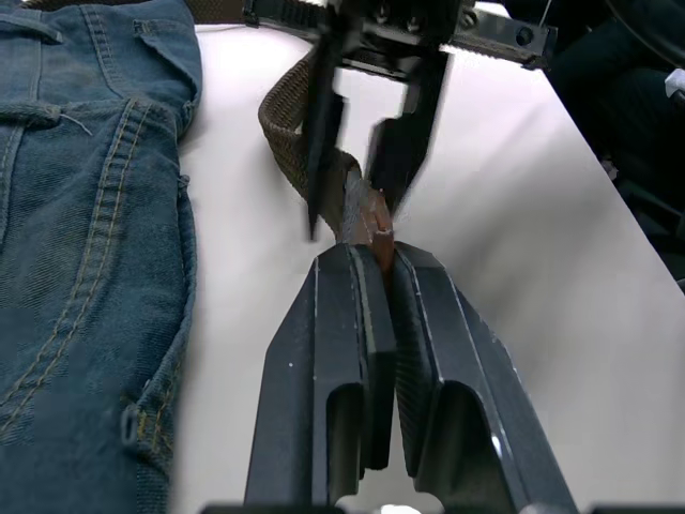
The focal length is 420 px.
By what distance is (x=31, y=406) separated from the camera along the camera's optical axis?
0.415 ft

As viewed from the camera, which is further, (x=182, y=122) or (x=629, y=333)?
(x=182, y=122)

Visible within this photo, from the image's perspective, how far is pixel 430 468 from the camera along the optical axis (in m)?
0.07

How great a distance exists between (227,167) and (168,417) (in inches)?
5.84

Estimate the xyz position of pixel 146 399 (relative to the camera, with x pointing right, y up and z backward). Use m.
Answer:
(-0.060, -0.044, -0.129)

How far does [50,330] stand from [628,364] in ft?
0.71

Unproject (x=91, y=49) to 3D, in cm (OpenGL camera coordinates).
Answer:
(-18.5, 15.3, -31.0)

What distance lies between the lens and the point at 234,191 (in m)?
0.23

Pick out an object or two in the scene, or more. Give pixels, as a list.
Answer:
- dark-brown braided belt (301, 119)

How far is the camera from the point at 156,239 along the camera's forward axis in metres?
0.18

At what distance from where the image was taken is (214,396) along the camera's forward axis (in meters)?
0.15

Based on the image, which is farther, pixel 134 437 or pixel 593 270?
pixel 593 270

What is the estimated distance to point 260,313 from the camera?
0.560ft

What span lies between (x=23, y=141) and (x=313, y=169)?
0.17 metres

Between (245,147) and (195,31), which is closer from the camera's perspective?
(245,147)

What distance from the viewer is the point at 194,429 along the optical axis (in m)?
0.14

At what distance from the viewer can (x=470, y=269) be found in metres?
0.19

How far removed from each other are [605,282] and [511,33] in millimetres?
123
